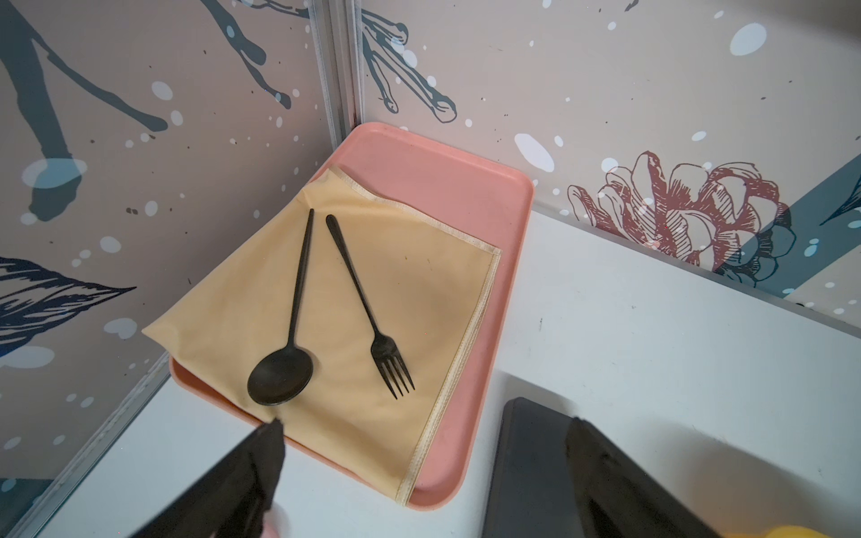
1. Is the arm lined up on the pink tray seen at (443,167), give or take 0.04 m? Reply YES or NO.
YES
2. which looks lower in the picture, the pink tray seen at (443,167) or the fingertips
The fingertips.
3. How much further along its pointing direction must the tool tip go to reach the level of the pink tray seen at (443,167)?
15 in forward.
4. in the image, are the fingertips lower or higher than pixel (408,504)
Higher.
